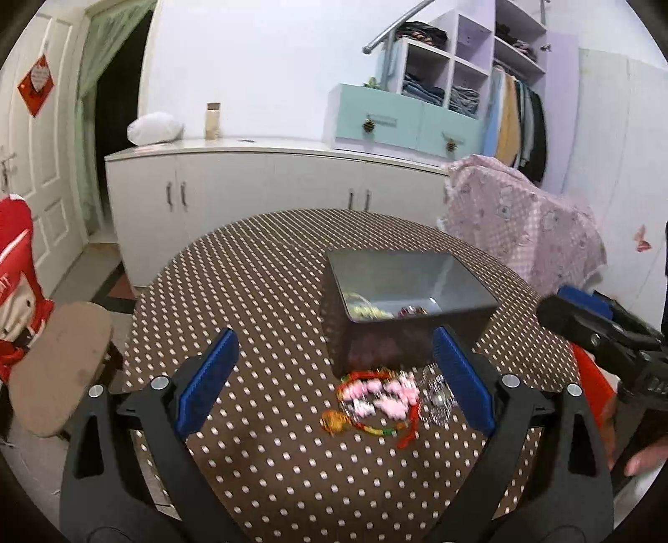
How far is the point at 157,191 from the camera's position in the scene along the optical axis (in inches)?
33.81

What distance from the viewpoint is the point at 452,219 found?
1.080 meters

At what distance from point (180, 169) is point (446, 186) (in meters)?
1.128

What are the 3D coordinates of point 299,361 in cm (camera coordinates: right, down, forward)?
(-3.0, 8.5, 20.0)

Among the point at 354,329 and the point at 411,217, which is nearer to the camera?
the point at 354,329

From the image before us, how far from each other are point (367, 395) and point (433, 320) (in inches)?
2.97

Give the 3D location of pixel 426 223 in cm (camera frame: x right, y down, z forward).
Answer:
(41.7, -16.2, 113.5)

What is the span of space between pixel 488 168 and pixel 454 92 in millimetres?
423

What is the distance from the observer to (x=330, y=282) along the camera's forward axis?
20.6 cm

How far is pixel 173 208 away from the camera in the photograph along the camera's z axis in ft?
2.988

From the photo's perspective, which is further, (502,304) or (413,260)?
(502,304)

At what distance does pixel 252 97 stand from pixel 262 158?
0.561 meters

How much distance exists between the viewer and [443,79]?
93.5 cm

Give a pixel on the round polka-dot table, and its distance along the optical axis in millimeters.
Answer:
(259, 275), 296 millimeters

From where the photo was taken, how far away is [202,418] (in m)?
0.064

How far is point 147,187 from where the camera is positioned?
839 millimetres

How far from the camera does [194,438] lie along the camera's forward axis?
12.1 centimetres
